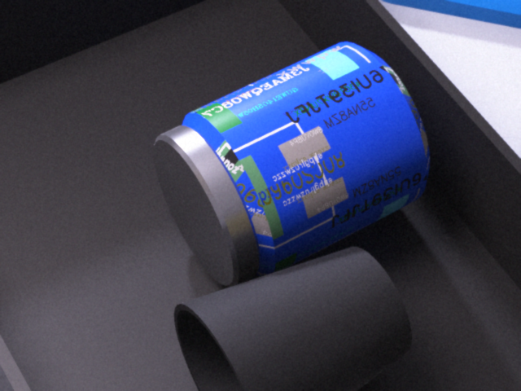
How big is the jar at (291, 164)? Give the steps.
Actual span ≈ 13.6 cm
Opposite edges: (174, 220), (415, 107)
Apparent span = √((415 - 174)² + (220 - 107)²) = 266 px
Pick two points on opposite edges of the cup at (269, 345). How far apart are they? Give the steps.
Actual span ≈ 10.9 cm
Opposite edges: (190, 372), (402, 302)
Apparent span = √((402 - 190)² + (372 - 302)²) = 223 px
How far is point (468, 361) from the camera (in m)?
0.611
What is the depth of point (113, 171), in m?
0.672
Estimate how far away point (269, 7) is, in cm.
74.8
